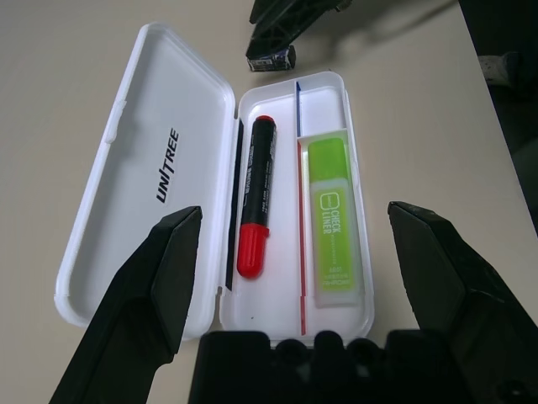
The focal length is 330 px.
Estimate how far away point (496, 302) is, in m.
0.072
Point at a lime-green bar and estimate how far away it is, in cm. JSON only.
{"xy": [331, 215], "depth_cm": 19.6}
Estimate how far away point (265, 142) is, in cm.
23.8
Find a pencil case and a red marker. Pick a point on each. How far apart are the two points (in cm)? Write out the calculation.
Pencil case: at (151, 159), depth ≈ 19.1 cm
Red marker: at (252, 195), depth ≈ 21.7 cm
Difference in the image plane ≈ 6.0 cm
Depth difference = 21.7 - 19.1 = 2.6 cm
Straight-line distance = sqrt(difference in the image plane^2 + depth difference^2) = sqrt(6.0^2 + 2.6^2) = 6.5 cm
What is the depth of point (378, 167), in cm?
22.0
